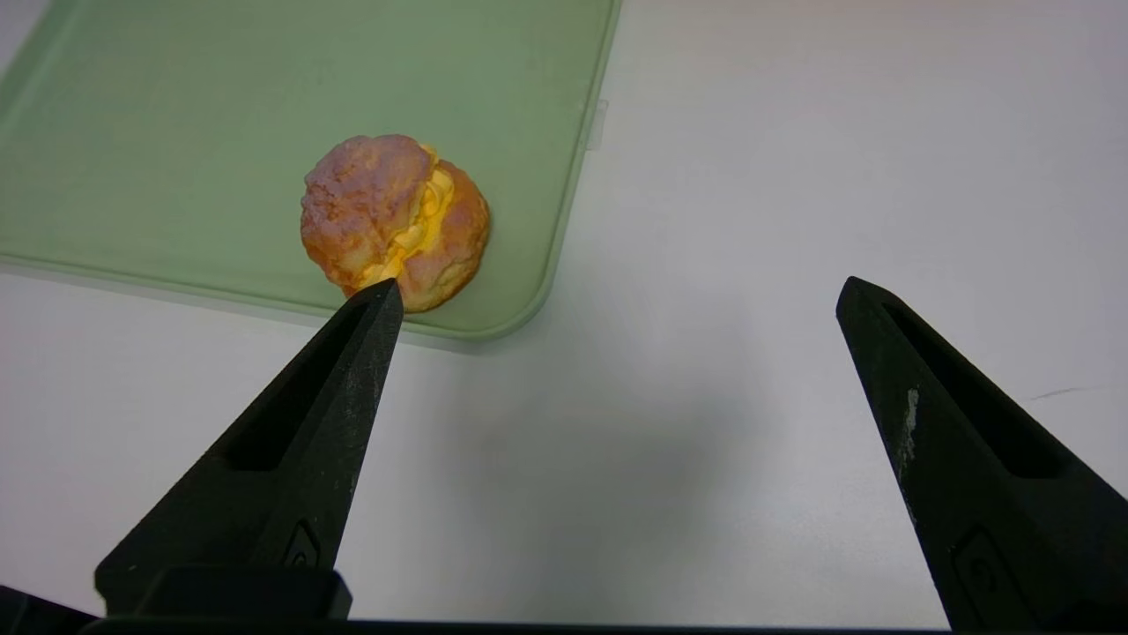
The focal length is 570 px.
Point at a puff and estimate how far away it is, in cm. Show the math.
Pixel: (394, 221)
Endpoints: (303, 196), (484, 246)
Apparent span = √((484 - 303)² + (246 - 196)²) = 188 px
True span ≈ 7.5 cm
Distance from the camera = focal length · true span / apparent span = 570 · 7.5 / 188 = 22.7 cm
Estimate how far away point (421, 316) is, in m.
0.260
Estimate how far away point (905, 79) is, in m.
0.266
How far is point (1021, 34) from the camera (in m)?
0.265
